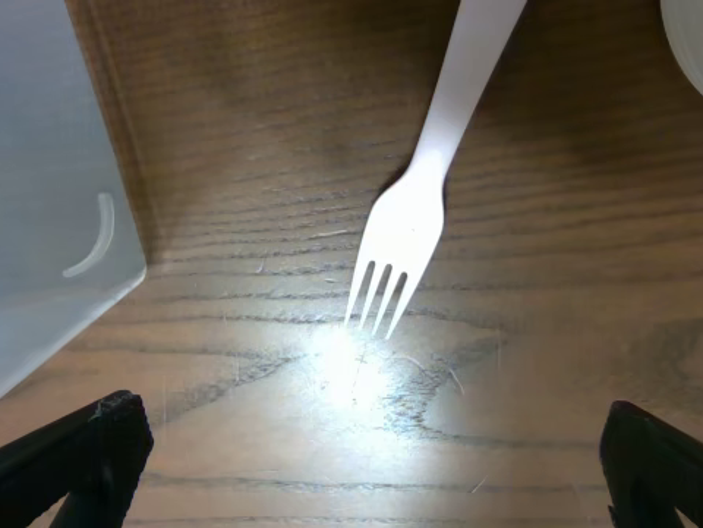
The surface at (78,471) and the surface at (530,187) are 0.146 m apart.
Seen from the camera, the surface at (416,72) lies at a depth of 0.153 m.
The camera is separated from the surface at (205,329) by 0.191 m.
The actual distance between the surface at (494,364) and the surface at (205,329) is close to 0.114 m.
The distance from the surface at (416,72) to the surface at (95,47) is 0.109 m.
